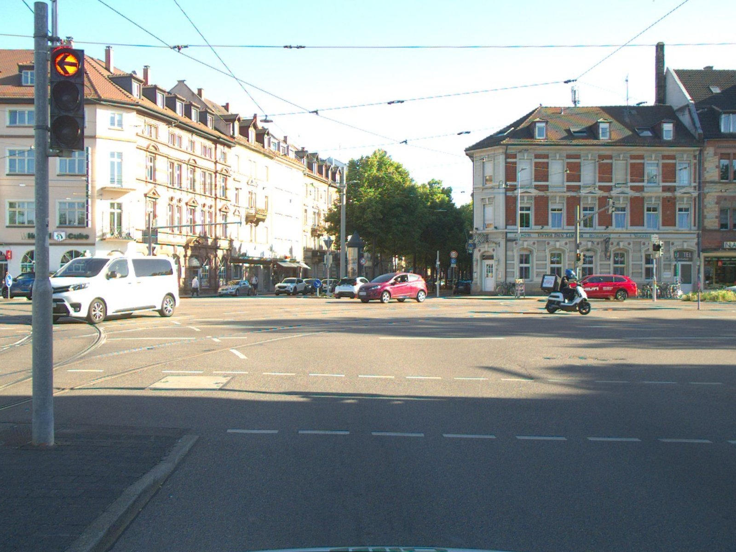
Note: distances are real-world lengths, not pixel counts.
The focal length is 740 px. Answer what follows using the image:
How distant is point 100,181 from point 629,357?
50.4 m

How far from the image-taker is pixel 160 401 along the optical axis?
8.22m

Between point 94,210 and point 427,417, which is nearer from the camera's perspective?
point 427,417

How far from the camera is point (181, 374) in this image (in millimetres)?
10430

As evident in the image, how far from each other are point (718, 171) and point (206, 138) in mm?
44633

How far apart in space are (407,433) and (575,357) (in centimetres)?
764

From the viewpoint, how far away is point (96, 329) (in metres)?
18.6

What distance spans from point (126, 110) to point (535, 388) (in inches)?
2131

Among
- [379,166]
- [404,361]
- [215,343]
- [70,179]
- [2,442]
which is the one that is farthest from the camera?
[379,166]

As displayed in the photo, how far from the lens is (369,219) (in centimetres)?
6641

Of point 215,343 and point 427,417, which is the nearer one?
point 427,417

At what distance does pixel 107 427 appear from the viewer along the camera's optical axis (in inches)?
274

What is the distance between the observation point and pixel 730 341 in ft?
56.1

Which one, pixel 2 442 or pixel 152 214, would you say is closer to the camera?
pixel 2 442

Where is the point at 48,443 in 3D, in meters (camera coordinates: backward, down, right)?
(-5.99, 1.30, -2.60)

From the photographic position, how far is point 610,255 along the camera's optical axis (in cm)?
5828

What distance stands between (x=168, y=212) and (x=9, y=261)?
13298mm

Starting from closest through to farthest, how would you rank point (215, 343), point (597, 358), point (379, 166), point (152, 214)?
point (597, 358) → point (215, 343) → point (152, 214) → point (379, 166)

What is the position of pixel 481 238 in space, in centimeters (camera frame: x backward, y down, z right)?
(-5968, -287, 907)

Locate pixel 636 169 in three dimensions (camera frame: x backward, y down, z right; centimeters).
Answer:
(-5865, -790, 2099)

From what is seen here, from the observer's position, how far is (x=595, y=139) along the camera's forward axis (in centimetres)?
5842

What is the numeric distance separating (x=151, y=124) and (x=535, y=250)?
107ft

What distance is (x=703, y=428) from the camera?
7.78 m
